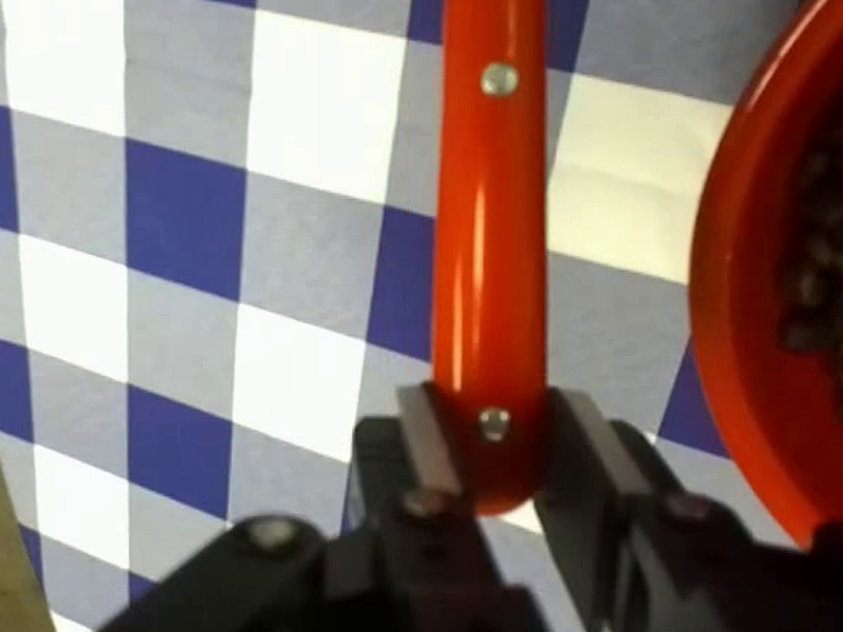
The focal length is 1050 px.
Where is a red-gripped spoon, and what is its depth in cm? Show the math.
Location: (493, 200)
Endpoints: (438, 170), (546, 170)
Size in the image = 546 - 438 = 108 px
Real size ≈ 1.6 cm
Distance from the camera = focal length * real size / size in the image = 1050 * 1.6 / 108 = 15.6 cm
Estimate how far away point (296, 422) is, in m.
0.328
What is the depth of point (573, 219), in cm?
25.3
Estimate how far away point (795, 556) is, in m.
0.128
